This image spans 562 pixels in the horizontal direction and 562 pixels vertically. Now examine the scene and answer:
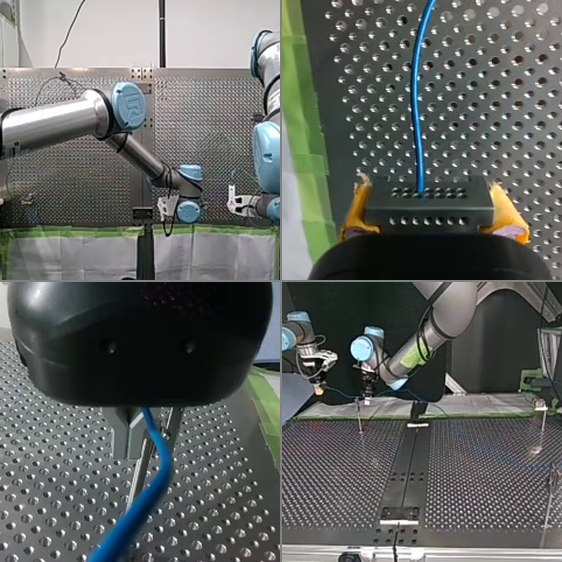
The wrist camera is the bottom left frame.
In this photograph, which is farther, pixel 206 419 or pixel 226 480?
pixel 206 419

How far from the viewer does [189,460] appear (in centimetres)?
38.9

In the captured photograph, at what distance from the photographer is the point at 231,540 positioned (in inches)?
12.07

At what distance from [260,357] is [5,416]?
0.476m

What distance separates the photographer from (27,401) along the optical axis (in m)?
0.440

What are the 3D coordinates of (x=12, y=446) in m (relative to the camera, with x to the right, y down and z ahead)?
(-0.132, 0.026, 0.355)

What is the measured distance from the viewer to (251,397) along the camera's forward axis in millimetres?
553

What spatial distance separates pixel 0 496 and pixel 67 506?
0.059 metres

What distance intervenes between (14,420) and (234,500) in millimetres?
250

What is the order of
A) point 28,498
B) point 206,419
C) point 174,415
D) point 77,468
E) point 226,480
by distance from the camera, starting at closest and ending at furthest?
point 174,415
point 28,498
point 77,468
point 226,480
point 206,419

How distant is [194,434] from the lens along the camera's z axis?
17.15 inches

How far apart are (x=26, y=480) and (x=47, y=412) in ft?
0.410

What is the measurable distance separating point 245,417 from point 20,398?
0.297m

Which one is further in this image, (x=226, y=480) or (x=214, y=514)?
(x=226, y=480)

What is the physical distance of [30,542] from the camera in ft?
0.862

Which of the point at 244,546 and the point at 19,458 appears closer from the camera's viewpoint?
the point at 244,546

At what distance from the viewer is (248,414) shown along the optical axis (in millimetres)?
502

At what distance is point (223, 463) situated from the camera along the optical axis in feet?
1.299

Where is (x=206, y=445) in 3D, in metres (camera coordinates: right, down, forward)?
(0.077, 0.028, 0.419)

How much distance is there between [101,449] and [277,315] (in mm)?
549

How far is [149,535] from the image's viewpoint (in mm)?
293

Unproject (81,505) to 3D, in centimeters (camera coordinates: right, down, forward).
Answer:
(-5.1, 7.3, 30.6)

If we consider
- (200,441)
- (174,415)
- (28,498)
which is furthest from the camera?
(200,441)
